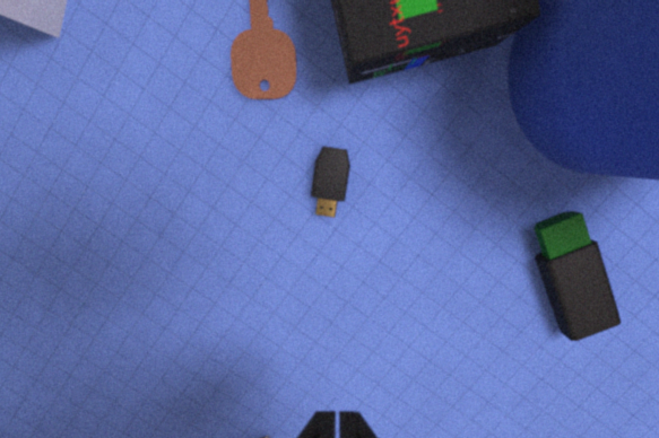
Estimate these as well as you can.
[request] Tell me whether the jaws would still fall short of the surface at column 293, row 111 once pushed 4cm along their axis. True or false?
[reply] True
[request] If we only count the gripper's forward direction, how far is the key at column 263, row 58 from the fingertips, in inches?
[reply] 3.6in
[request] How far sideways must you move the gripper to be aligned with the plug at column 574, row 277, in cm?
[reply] Right 9.3cm
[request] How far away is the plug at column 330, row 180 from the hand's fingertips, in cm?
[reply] 10.1cm
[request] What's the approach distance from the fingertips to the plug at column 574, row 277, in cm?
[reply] 8.0cm
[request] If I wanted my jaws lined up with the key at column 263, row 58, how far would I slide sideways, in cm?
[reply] Left 2.8cm
